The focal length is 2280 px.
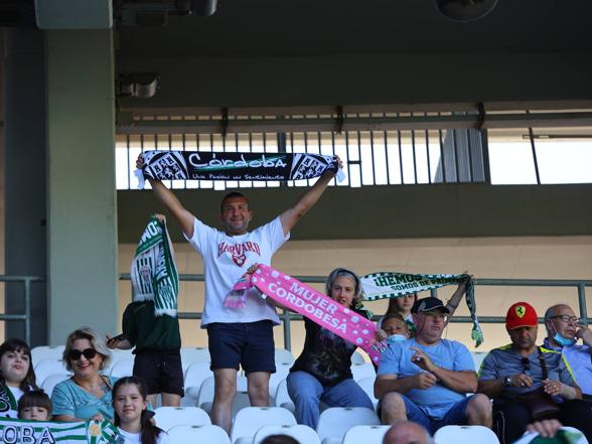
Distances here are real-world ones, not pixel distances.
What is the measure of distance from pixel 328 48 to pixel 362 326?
1175 centimetres

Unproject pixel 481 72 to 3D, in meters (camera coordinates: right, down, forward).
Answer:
(1.97, -1.58, 24.19)

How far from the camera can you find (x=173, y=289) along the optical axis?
1250 centimetres

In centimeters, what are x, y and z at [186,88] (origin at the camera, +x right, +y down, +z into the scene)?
(-114, -140, 2392)

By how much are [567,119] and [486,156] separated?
319 cm

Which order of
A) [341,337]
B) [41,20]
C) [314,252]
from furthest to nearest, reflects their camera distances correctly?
[314,252], [41,20], [341,337]

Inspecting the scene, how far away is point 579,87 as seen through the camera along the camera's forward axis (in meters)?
24.2

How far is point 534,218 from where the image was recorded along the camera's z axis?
1082 inches

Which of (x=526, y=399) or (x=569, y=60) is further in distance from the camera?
(x=569, y=60)

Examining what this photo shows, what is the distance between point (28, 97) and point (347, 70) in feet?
19.2

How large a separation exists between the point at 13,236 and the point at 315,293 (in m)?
6.32

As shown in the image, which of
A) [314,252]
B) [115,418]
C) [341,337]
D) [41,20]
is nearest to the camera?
[115,418]

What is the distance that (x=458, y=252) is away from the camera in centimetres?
2895

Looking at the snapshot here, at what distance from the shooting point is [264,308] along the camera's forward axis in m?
12.2

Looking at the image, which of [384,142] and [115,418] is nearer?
[115,418]

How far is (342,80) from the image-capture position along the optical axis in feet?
79.2

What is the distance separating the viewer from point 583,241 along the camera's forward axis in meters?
28.0

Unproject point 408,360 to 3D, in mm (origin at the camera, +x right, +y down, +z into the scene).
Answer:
(577, 715, 11743)

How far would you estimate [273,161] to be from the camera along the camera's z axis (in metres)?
14.0

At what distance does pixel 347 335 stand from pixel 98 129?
5.69 m

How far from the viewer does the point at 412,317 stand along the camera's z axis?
13391 mm

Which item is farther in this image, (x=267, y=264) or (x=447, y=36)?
(x=447, y=36)

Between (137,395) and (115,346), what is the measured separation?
2.10m
